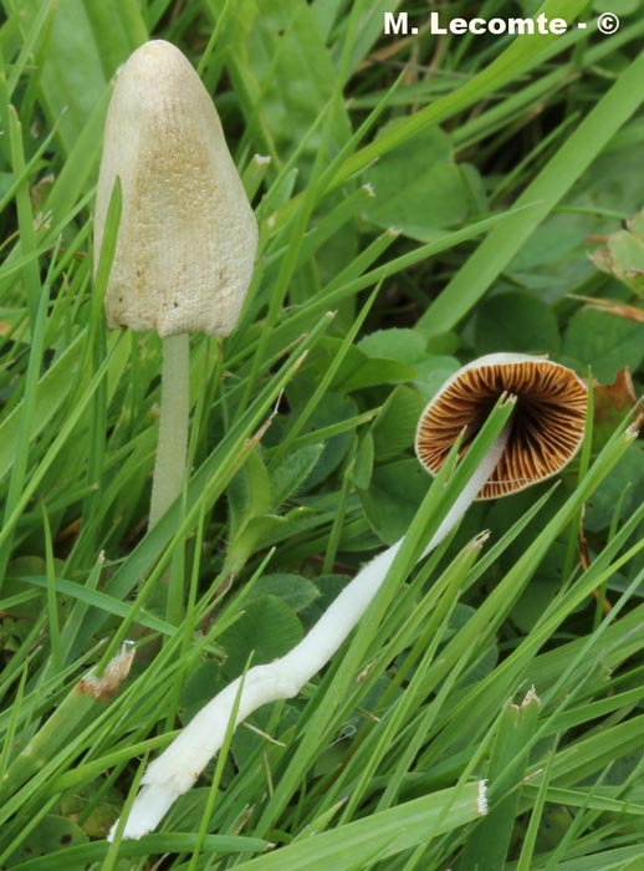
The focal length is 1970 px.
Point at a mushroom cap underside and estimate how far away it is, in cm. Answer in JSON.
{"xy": [529, 423], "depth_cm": 30.1}
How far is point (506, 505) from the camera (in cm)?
30.1
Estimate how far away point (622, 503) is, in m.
0.29
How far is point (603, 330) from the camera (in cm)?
32.2
